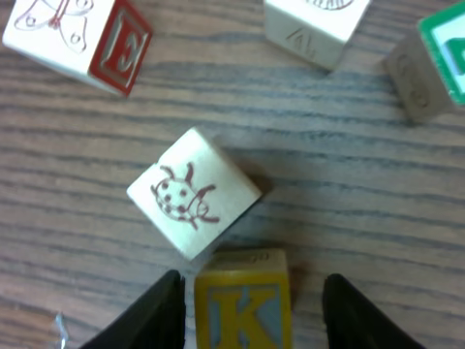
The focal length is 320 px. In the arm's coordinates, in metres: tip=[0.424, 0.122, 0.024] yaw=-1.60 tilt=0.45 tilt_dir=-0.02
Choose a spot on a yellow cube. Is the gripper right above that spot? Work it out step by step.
Yellow cube: at (242, 299)
Spot straight below the gripper: (261, 288)
Gap right in the image: about -0.006 m
Gap up in the image: about -0.002 m
Image right, in the arm's axes = (cos(yaw), sin(yaw)) = (cos(-1.60), sin(-1.60)) = (-0.029, -1.000)
Image up, in the arm's axes = (-sin(yaw), cos(yaw)) = (1.000, -0.029)
Move = gap right * image right + gap up * image up = -0.006 * (-0.029, -1.000) + (-0.002) * (1.000, -0.029) = (-0.002, 0.006) m
Target = tip + move = (0.424, 0.122) + (-0.002, 0.006) = (0.422, 0.128) m
Length of the move = sqrt((-0.002)^2 + 0.006^2) = 0.006 m
Lined up (within 0.02 m)? 0.006 < 0.02, so yes
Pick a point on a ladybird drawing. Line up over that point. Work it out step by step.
Ladybird drawing: at (57, 15)
Spot straight below the gripper: (261, 288)
Gap right in the image: about -0.067 m
Gap up in the image: about 0.086 m
Image right, in the arm's axes = (cos(yaw), sin(yaw)) = (cos(-1.60), sin(-1.60)) = (-0.029, -1.000)
Image up, in the arm's axes = (-sin(yaw), cos(yaw)) = (1.000, -0.029)
Move = gap right * image right + gap up * image up = -0.067 * (-0.029, -1.000) + 0.086 * (1.000, -0.029) = (0.088, 0.065) m
Target = tip + move = (0.424, 0.122) + (0.088, 0.065) = (0.512, 0.187) m
Length of the move = sqrt(0.088^2 + 0.065^2) = 0.109 m
Already lined up (within 0.02 m)? 0.109 >= 0.02, so no
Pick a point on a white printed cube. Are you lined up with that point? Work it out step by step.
White printed cube: at (193, 193)
Spot straight below the gripper: (261, 288)
Gap right in the image: about -0.022 m
Gap up in the image: about 0.029 m
Image right, in the arm's axes = (cos(yaw), sin(yaw)) = (cos(-1.60), sin(-1.60)) = (-0.029, -1.000)
Image up, in the arm's axes = (-sin(yaw), cos(yaw)) = (1.000, -0.029)
Move = gap right * image right + gap up * image up = -0.022 * (-0.029, -1.000) + 0.029 * (1.000, -0.029) = (0.030, 0.021) m
Target = tip + move = (0.424, 0.122) + (0.030, 0.021) = (0.454, 0.143) m
Length of the move = sqrt(0.030^2 + 0.021^2) = 0.037 m
Lined up (within 0.02 m)? 0.037 >= 0.02, so no
